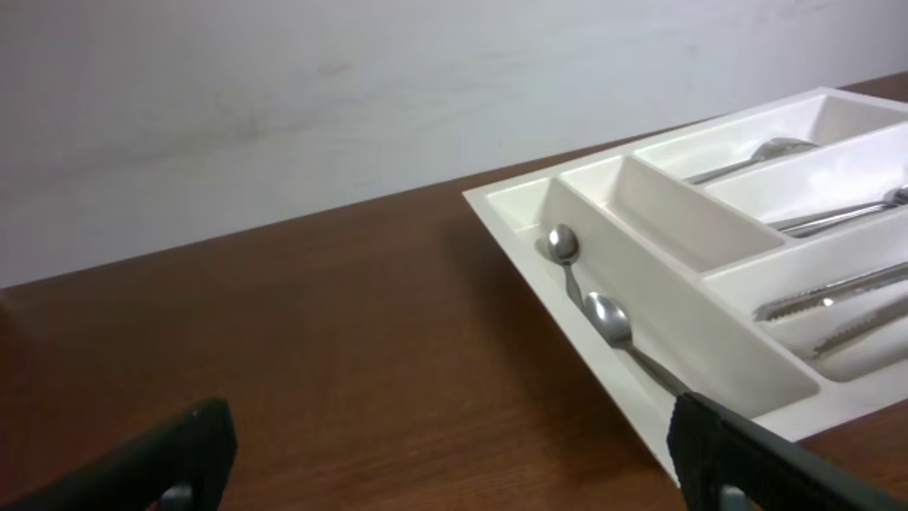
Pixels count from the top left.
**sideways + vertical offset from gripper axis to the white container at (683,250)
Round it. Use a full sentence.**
The in-plane displacement from the gripper axis to the white container at (683,250) amounts to 20 centimetres right and 10 centimetres down.

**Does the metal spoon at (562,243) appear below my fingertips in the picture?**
No.

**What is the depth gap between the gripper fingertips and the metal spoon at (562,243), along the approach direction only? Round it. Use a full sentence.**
The metal spoon at (562,243) lies ahead of the gripper tips, along the gripper axis, by 31 centimetres.

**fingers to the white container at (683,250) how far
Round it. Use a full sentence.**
The gap from the gripper tips to the white container at (683,250) is around 37 centimetres.

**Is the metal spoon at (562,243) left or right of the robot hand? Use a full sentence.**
Relative to the end effector, the metal spoon at (562,243) falls on the right.

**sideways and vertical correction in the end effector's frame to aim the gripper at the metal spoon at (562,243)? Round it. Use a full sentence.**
To line the gripper up with the metal spoon at (562,243) in its own frame, it should move 10 centimetres right and 10 centimetres down.

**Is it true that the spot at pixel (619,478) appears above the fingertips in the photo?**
No.

